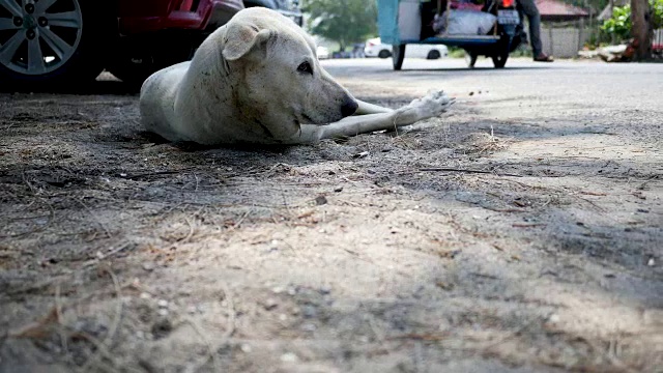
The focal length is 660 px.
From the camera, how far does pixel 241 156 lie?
372cm

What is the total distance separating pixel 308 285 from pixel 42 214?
1.26 m

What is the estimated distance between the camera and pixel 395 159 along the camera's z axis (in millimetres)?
3652

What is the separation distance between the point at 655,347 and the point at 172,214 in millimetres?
1690

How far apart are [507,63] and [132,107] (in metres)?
14.0

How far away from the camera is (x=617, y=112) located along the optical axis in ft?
17.9

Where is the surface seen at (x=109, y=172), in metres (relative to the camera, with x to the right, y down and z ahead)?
(-1.12, -0.07, 3.33)

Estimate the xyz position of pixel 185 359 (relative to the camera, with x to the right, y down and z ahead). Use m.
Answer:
(-0.32, 0.38, 1.46)

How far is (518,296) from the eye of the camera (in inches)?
69.3

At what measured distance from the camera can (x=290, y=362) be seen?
1.45m

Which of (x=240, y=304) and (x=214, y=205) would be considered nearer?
(x=240, y=304)

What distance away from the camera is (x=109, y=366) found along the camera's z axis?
143 cm

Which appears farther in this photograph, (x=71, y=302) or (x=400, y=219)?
(x=400, y=219)

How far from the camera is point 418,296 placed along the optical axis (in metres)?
1.76

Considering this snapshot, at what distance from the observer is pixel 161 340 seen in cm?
154

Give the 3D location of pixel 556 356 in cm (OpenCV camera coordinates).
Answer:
(50, 38, 147)

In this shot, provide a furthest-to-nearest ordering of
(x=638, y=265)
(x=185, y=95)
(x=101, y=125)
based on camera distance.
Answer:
(x=101, y=125) → (x=185, y=95) → (x=638, y=265)

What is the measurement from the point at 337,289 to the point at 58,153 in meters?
2.58

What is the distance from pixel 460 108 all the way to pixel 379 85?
363 centimetres

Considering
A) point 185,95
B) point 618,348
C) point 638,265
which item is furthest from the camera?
point 185,95

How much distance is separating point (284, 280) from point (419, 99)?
324 centimetres

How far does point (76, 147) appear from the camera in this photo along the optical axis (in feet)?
13.1

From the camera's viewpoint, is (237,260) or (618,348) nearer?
(618,348)
